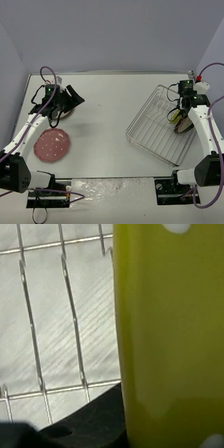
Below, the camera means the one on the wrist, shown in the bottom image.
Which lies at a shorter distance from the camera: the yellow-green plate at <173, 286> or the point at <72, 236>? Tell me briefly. The yellow-green plate at <173, 286> is closer to the camera.
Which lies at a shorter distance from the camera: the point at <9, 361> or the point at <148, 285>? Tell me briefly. The point at <148, 285> is closer to the camera.
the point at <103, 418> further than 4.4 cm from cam Yes
